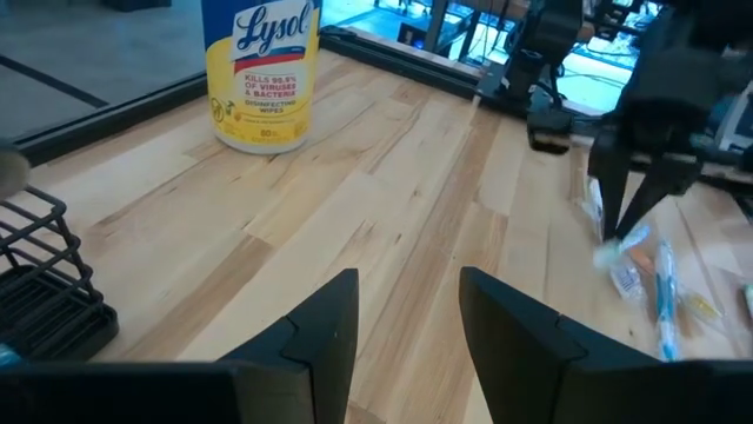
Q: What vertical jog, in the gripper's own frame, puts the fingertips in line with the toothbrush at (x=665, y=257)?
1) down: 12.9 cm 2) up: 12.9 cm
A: 1) down: 12.9 cm
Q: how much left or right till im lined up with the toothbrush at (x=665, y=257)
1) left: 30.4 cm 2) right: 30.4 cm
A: 2) right: 30.4 cm
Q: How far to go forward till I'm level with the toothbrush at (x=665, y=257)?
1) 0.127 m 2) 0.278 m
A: 2) 0.278 m
